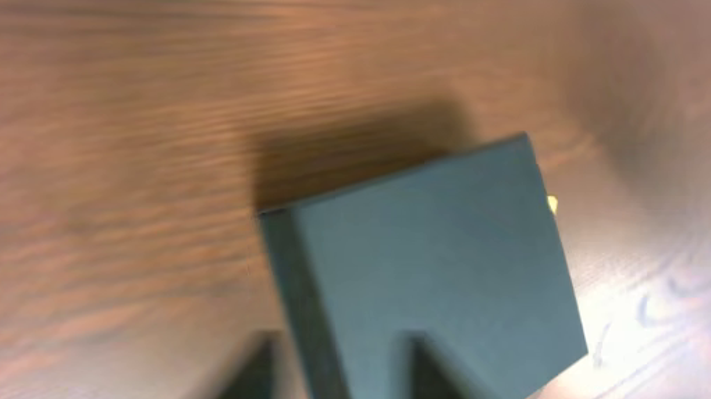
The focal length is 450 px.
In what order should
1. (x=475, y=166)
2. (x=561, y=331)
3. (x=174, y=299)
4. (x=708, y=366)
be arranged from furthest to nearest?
1. (x=708, y=366)
2. (x=561, y=331)
3. (x=475, y=166)
4. (x=174, y=299)

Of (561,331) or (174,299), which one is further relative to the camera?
(561,331)

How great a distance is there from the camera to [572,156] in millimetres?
506

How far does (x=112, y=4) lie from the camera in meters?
0.293

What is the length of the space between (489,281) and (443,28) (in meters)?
0.249

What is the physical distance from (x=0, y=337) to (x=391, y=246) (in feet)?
0.761

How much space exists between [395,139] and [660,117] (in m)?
0.422

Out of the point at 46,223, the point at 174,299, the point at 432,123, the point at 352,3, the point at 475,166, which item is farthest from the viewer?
the point at 432,123

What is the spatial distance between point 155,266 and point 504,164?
0.254 m

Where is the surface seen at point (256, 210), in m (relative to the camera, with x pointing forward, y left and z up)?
(0.327, 0.072, -0.008)

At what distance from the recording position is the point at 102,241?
27.8cm

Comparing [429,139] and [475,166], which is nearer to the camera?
[475,166]

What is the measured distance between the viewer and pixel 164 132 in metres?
0.302

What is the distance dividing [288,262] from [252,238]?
0.042 meters

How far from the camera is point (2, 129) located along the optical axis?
0.844 ft

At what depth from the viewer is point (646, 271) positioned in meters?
0.551

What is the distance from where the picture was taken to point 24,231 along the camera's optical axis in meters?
0.258

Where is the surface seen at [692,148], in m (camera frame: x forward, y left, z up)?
(0.630, -0.461, 0.071)

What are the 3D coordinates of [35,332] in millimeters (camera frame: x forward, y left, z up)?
(257, 188, -78)

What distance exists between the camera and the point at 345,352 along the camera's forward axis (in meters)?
0.261

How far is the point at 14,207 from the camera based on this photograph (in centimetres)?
25.7

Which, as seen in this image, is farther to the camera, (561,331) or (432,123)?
(432,123)

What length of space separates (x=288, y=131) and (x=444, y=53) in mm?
182
